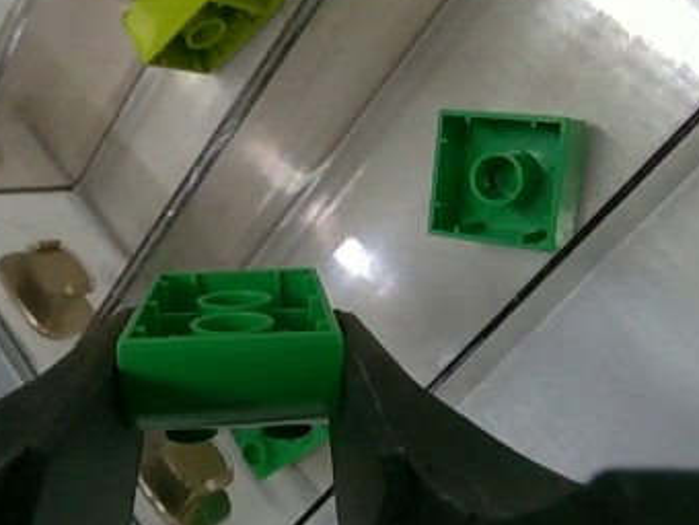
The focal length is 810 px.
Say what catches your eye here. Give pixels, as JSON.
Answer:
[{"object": "green brick", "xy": [227, 332]}]

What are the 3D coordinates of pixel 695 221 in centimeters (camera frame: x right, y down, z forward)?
(8.2, -1.0, 20.1)

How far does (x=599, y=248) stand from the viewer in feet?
0.695

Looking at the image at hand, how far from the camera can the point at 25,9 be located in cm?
30.8

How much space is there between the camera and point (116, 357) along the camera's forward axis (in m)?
0.116

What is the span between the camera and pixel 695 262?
0.662ft

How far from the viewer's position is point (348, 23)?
0.785 feet

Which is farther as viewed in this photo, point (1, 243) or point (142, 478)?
point (1, 243)

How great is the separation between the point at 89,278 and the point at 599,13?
0.582 feet

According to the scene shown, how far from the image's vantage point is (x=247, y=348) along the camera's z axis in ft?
0.378

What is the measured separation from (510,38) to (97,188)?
0.536ft

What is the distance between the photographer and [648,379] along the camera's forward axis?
21.0 cm

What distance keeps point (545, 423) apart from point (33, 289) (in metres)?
0.164

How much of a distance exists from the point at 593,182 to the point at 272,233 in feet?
0.329

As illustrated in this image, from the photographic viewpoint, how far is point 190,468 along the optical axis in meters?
0.238

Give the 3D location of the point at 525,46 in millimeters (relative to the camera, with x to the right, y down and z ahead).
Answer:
(46, -57, 215)

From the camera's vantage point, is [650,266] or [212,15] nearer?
[650,266]

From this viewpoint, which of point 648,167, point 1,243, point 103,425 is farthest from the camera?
point 1,243
